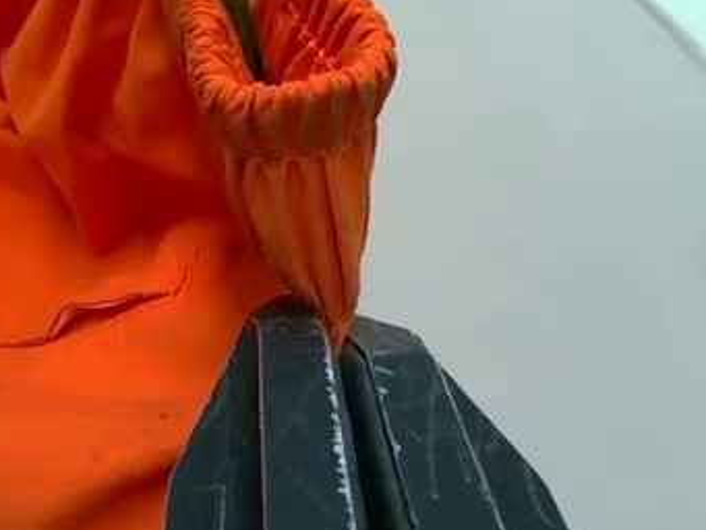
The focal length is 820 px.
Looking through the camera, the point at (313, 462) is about 6.4 cm away.
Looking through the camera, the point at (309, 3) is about 8.9 cm away.
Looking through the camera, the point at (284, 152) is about 7.3 cm away.
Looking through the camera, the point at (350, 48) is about 8.1 cm away.
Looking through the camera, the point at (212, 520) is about 5.9 cm away.
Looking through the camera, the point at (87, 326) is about 12.1 cm away.
